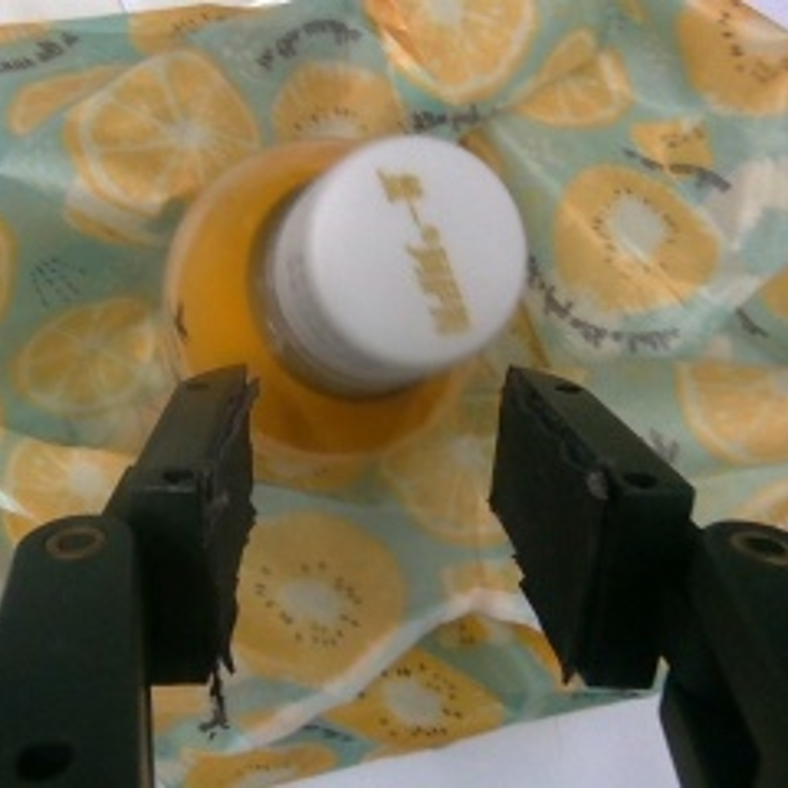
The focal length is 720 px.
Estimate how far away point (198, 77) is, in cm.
16.6
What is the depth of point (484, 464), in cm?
18.8
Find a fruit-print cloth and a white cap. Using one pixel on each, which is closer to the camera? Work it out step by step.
Fruit-print cloth: pixel (641, 106), depth ~ 22.4 cm
White cap: pixel (395, 270), depth ~ 9.9 cm
Depths: 9.9 < 22.4
Closer: white cap
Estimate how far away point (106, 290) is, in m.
0.21
